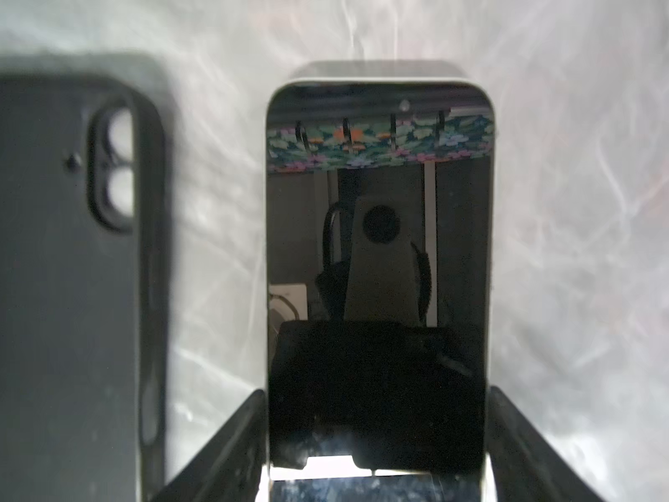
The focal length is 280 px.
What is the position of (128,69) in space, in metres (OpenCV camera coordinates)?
(-0.067, -0.056, 0.102)

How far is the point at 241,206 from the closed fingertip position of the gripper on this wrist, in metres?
0.075

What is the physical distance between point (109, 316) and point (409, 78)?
0.125m

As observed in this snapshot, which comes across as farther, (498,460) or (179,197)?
(179,197)

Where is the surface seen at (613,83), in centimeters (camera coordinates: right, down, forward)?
(9.2, -5.2, 7.9)

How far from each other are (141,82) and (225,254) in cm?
6.0

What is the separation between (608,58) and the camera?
79 millimetres

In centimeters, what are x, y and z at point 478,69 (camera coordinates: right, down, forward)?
(4.8, -5.6, 8.5)

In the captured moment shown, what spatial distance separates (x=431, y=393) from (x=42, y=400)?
132 millimetres

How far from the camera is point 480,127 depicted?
0.276 ft

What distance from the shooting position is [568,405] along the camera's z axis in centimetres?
8.7

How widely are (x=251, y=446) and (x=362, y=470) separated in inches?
1.38

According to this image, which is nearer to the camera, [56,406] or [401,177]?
[401,177]

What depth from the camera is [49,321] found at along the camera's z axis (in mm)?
110

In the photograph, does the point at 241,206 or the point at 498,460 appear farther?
the point at 241,206

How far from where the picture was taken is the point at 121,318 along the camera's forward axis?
0.107m

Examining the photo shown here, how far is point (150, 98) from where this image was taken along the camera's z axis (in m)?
0.101

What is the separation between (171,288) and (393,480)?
92mm

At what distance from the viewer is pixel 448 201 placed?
0.089m

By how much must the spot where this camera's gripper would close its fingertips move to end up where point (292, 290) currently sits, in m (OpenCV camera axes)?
(-0.025, -0.036, 0.000)

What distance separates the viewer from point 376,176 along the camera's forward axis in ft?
0.297

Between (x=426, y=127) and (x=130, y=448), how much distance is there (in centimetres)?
14.3

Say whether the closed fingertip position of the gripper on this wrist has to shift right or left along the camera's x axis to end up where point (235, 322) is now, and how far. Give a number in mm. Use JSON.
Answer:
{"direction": "left", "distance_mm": 45}

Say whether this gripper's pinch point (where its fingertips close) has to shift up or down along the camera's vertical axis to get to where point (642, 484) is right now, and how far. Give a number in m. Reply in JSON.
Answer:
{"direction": "down", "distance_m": 0.028}

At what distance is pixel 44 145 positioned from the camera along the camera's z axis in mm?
106
